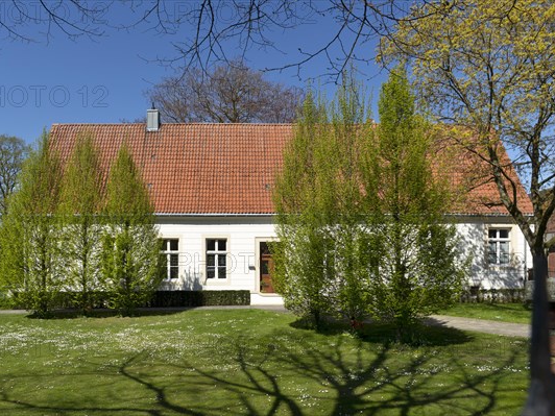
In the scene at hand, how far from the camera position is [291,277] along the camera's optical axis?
49.7 feet

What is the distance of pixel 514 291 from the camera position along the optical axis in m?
23.4

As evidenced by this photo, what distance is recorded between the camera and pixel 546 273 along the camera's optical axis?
1.11m

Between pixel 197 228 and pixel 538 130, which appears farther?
pixel 197 228

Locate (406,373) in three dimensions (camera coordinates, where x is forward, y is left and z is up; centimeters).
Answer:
(958, -238, -307)

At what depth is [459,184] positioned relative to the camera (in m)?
18.6

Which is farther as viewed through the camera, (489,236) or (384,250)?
(489,236)

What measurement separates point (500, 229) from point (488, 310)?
5.26 m

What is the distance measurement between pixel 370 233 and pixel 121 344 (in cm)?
701

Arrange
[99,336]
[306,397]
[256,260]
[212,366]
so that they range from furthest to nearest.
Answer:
[256,260], [99,336], [212,366], [306,397]

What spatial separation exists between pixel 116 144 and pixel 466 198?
17156 mm

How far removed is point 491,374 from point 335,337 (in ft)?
17.6

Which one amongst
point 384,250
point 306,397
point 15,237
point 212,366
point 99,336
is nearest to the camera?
point 306,397

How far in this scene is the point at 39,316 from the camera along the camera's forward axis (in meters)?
20.1

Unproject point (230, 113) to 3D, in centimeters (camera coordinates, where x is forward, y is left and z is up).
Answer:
(3506, 321, 643)

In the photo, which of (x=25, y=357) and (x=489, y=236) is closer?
(x=25, y=357)

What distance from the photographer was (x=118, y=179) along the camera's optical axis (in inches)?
798

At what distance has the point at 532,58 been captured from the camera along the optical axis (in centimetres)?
1581

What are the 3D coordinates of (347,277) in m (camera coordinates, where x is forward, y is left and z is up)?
(13.08, -1.78, -1.76)

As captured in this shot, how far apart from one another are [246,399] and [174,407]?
1.08m

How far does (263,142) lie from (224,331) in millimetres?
13328

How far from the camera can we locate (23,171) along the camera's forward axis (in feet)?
66.0

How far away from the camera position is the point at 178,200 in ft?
79.3
